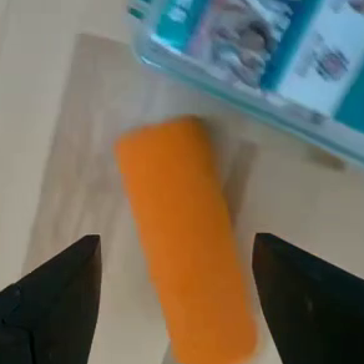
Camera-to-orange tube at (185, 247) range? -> About 0.163 meters
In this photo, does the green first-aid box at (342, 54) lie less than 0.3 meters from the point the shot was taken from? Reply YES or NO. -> YES
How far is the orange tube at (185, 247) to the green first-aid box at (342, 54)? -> About 0.088 meters
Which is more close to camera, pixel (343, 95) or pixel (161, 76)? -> Pixel (343, 95)
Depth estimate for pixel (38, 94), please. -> About 0.207 meters
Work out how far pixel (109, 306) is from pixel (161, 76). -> About 0.124 meters
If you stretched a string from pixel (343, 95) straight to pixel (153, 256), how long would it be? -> About 0.093 meters
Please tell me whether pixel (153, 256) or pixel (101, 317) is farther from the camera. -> Pixel (101, 317)
